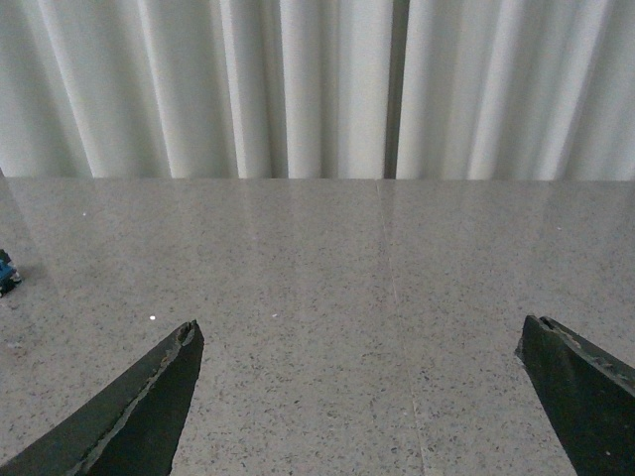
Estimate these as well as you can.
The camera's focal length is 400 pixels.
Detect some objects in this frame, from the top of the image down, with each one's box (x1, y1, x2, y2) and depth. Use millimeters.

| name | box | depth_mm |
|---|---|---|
| white curtain | [0, 0, 635, 179] | 597 |
| black and blue object | [0, 249, 22, 298] | 394 |

